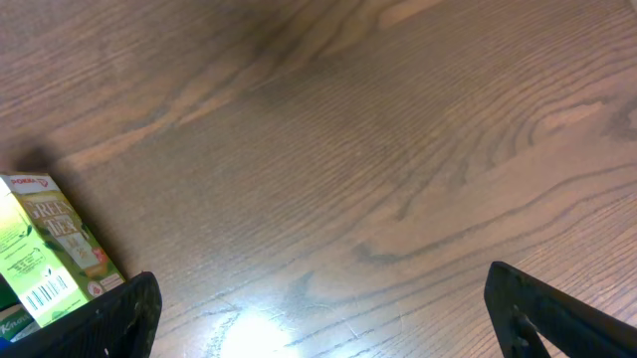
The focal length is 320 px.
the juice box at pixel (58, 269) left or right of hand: left
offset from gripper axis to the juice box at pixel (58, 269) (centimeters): 19.0 left, then 8.9 down
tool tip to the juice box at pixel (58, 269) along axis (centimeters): 11.3
